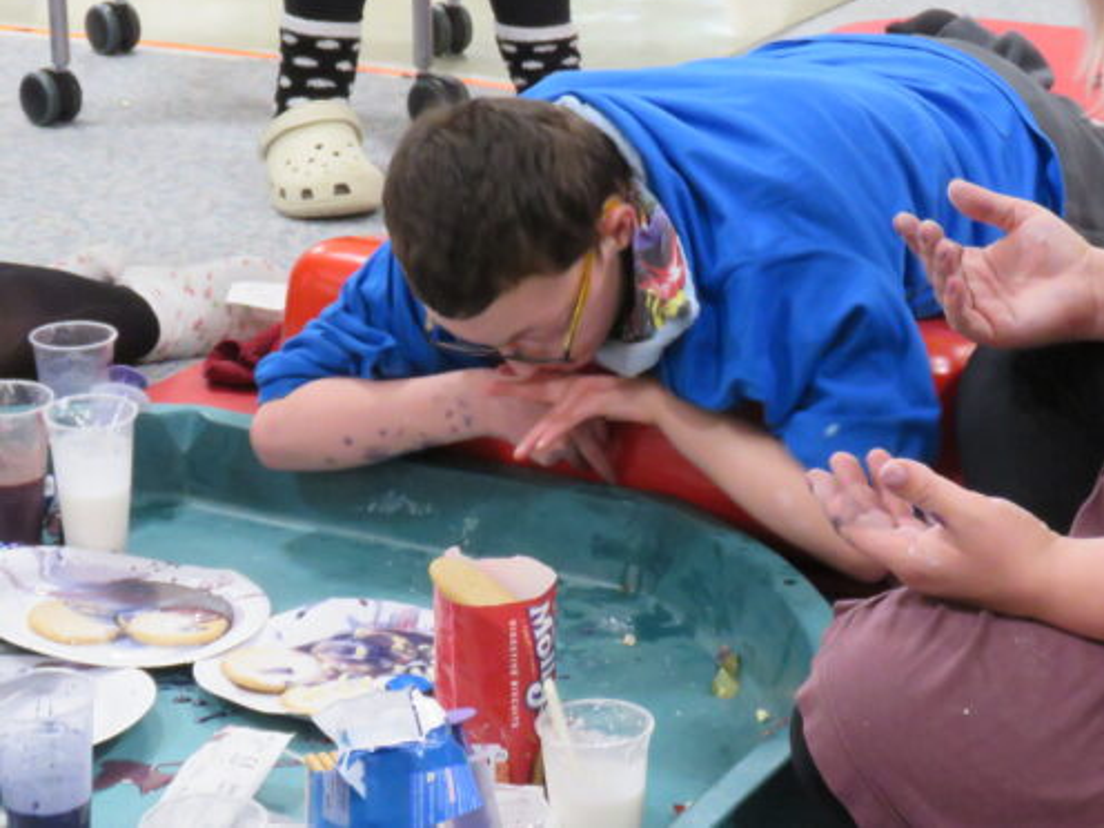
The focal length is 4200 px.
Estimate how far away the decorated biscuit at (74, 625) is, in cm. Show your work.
Opposite edges: (30, 609), (113, 640)
True span ≈ 6.9 cm
Span in pixels = √((113 - 30)² + (640 - 609)²) = 89 px
Depth = focal length × true span / span in pixels = 4200 × 6.9 / 89 = 325.6 cm
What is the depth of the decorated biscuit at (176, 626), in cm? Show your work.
Opposite edges: (122, 626), (230, 626)
True span ≈ 8.4 cm
Span in pixels = 230 - 122 = 108 px
Depth = focal length × true span / span in pixels = 4200 × 8.4 / 108 = 326.7 cm
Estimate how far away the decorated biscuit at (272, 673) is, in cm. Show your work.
Opposite edges: (221, 670), (324, 670)
True span ≈ 7.8 cm
Span in pixels = 324 - 221 = 103 px
Depth = focal length × true span / span in pixels = 4200 × 7.8 / 103 = 318.1 cm
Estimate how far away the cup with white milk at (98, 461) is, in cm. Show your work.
Opposite edges: (94, 391), (82, 548)
True span ≈ 12.6 cm
Span in pixels = √((94 - 82)² + (548 - 391)²) = 157 px
Depth = focal length × true span / span in pixels = 4200 × 12.6 / 157 = 337.1 cm
